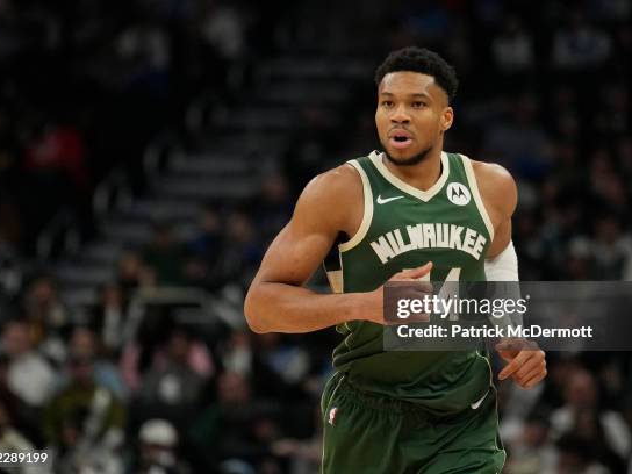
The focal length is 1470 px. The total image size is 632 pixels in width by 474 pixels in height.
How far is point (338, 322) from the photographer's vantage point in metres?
5.71

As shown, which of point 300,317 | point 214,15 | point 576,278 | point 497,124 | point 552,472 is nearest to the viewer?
point 300,317

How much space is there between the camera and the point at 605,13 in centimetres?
1768

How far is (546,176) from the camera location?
15.2 m

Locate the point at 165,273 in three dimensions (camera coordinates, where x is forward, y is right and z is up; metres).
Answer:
(14.94, -1.53, -0.37)

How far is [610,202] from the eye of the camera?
14157 mm

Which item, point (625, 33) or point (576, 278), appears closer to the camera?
point (576, 278)

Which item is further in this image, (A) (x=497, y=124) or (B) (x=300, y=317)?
(A) (x=497, y=124)

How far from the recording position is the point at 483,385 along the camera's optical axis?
6.29m

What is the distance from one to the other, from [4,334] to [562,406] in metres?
5.02

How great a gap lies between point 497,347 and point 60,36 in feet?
47.9

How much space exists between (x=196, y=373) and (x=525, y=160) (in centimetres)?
479

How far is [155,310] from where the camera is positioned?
13.6 meters

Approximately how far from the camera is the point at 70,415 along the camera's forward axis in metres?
11.8

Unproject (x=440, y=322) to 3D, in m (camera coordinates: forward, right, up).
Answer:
(5.92, 0.50, -0.34)

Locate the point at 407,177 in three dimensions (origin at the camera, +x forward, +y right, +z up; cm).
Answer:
(625, 39, 25)

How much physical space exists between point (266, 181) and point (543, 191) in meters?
3.13

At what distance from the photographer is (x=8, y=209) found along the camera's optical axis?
16.7 meters

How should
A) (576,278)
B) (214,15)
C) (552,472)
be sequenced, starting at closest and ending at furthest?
(552,472) → (576,278) → (214,15)

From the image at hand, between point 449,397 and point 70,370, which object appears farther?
point 70,370

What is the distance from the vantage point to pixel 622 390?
38.1 ft

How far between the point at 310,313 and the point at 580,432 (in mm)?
5554

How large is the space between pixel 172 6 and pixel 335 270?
14.5m
